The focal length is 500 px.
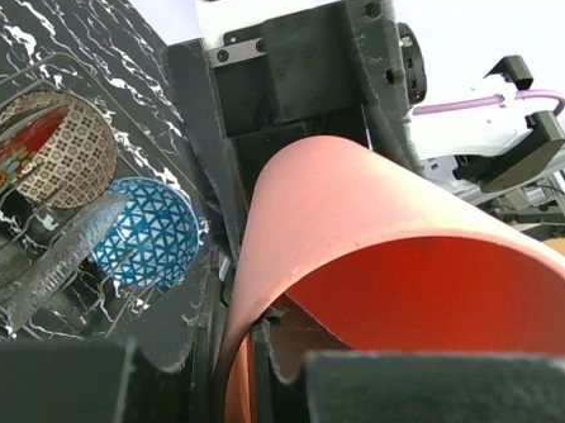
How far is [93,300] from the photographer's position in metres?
0.505

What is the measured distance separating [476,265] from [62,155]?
17.10 inches

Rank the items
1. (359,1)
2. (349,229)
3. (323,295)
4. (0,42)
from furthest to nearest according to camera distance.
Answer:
(0,42), (359,1), (323,295), (349,229)

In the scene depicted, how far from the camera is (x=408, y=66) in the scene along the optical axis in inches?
12.51

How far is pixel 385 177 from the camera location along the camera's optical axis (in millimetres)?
128

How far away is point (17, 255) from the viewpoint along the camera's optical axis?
456mm

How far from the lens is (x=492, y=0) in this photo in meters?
0.758

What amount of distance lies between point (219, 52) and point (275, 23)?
29 mm

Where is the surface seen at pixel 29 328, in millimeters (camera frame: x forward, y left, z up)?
(439, 233, -108)

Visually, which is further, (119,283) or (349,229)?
(119,283)

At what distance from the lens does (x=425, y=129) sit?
16.38 inches

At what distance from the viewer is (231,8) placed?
0.785 ft

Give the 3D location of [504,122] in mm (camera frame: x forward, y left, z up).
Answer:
(435, -190, 77)

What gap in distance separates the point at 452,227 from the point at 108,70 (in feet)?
2.212

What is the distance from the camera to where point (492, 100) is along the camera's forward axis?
17.15 inches

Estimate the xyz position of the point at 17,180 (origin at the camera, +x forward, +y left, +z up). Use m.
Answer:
(0.454, 0.256, 0.030)

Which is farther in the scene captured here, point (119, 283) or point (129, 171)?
point (129, 171)

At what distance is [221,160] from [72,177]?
332 millimetres

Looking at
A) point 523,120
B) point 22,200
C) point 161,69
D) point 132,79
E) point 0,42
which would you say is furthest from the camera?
point 161,69

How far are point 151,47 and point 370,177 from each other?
0.740m

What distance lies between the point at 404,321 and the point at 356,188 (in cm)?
6.4

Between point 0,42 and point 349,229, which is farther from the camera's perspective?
point 0,42

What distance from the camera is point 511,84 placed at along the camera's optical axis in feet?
1.468
